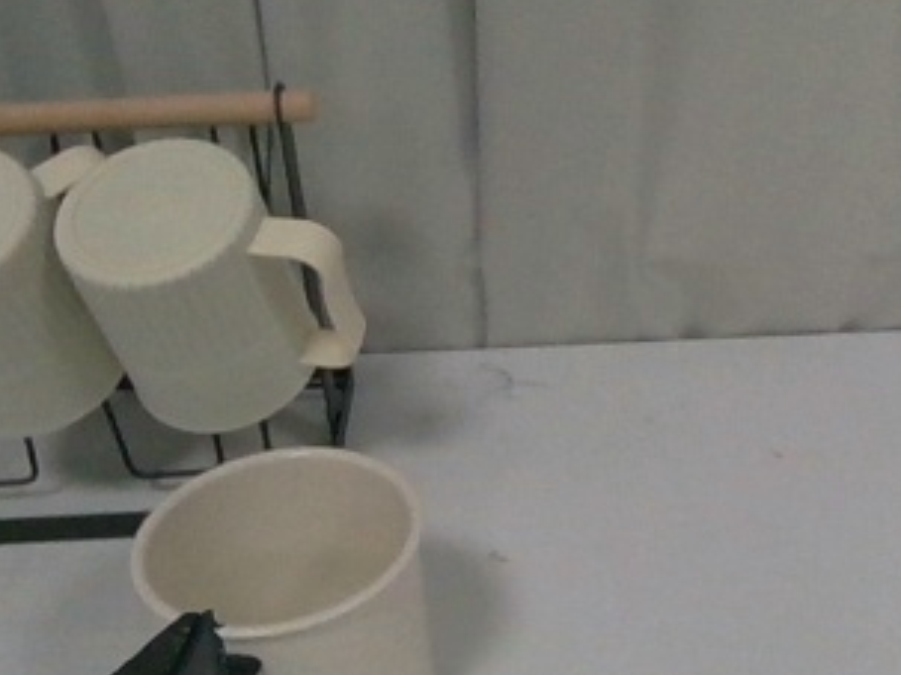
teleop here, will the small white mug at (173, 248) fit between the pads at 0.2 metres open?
yes

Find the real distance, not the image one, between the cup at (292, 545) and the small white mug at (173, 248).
0.118 metres

